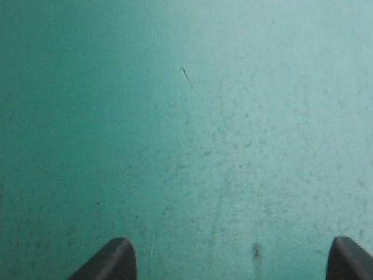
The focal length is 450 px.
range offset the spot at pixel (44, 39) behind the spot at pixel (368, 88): 8.1 centimeters
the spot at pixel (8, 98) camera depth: 38.2 centimeters
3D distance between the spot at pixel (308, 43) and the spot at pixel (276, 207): 12.3 centimeters
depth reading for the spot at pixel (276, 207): 30.3 centimeters
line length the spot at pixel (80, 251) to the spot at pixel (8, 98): 14.2 centimeters
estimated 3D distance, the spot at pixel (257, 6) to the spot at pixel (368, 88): 10.7 centimeters
